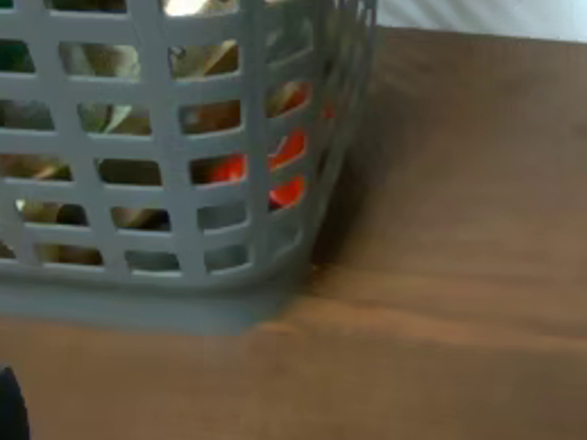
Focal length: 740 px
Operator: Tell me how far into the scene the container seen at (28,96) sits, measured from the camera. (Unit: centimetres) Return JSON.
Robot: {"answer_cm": 26.6}
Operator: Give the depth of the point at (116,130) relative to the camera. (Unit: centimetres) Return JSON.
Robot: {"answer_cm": 27.5}
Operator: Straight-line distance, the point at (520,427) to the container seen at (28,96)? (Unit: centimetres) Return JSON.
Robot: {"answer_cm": 22.0}
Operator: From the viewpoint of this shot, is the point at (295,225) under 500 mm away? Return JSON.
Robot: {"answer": true}
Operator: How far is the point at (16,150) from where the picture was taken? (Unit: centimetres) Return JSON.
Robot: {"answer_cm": 28.5}
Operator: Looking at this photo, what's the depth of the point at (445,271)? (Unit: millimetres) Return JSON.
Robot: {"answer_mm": 370}
